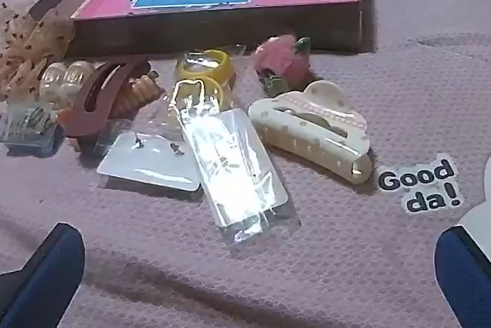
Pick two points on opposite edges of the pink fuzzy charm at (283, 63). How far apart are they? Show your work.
Physical span ≈ 3.6 cm
Opposite edges: (256, 70), (309, 58)
Span in the image = √((309 − 256)² + (70 − 58)²) = 54 px
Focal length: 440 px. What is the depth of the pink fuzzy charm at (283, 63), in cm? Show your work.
Depth = focal length × physical span ÷ span in the image = 440 × 3.6 ÷ 54 = 29.3 cm
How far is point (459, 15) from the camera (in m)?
0.337
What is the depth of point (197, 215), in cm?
23.2
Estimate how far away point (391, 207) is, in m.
0.221
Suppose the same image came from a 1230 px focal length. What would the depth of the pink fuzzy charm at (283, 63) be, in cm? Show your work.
Depth = focal length × physical span ÷ span in the image = 1230 × 3.6 ÷ 54 = 82.0 cm
